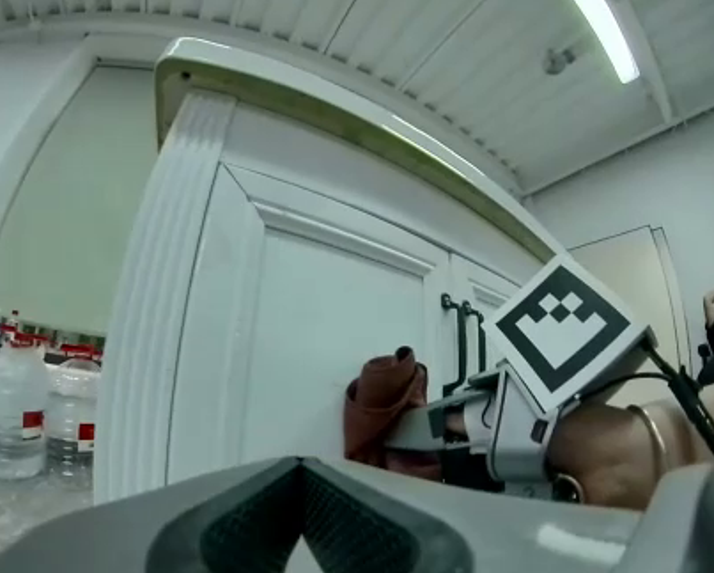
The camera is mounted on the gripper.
larger camera distance pixel x=445, y=231 or pixel x=527, y=243: pixel x=527, y=243
depth of pixel x=165, y=162: 7 inches
depth reading for pixel x=362, y=149: 12 inches
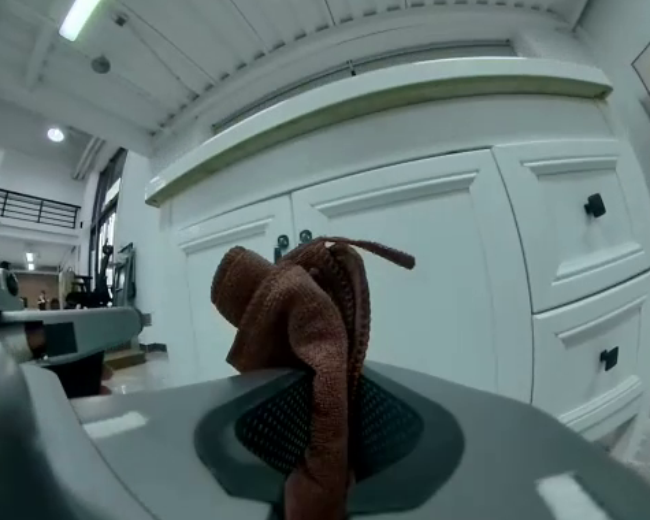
larger camera distance pixel x=505, y=371 or pixel x=201, y=134: pixel x=201, y=134
depth of pixel x=502, y=346: 8 inches
depth reading for pixel x=214, y=132: 85 inches
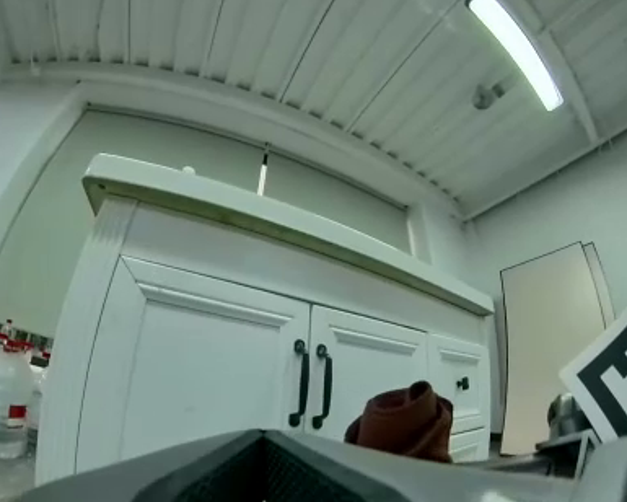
larger camera distance pixel x=30, y=282 or pixel x=77, y=411: pixel x=30, y=282
depth of pixel x=38, y=284: 35 inches
depth reading for pixel x=300, y=273: 16 inches
